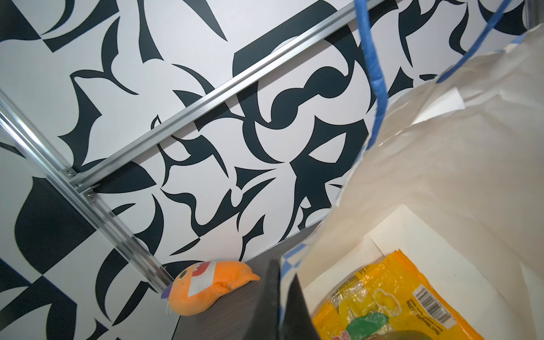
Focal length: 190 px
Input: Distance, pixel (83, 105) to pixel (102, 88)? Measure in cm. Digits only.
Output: 5.9
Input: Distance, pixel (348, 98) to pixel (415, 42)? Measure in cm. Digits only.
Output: 21.2
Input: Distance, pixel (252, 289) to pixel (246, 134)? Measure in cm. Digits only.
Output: 35.8
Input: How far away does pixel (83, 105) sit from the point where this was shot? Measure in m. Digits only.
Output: 0.430
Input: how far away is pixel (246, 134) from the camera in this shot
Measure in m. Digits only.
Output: 0.496
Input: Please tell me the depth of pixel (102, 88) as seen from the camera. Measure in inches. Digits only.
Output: 16.7
